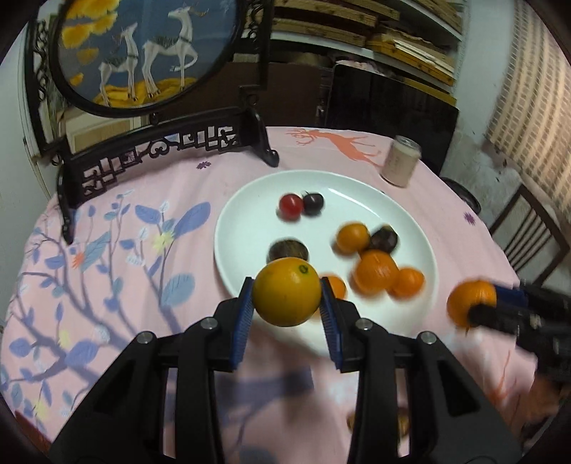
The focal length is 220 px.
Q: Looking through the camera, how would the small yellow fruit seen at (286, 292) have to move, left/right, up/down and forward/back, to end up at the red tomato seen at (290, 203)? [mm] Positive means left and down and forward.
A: (-5, -57, +161)
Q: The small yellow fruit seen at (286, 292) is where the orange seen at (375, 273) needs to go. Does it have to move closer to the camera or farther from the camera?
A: closer
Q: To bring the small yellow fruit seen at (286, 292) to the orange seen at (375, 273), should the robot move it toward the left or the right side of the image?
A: right
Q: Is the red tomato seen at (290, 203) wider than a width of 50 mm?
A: no
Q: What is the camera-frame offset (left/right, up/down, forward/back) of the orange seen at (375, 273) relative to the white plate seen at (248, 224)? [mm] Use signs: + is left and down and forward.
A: (-127, +46, -59)
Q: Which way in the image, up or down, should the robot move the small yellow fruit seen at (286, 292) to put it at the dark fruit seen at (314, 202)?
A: up
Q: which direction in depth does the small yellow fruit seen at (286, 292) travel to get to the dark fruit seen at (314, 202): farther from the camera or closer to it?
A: farther
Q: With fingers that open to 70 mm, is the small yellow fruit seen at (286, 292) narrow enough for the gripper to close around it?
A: yes
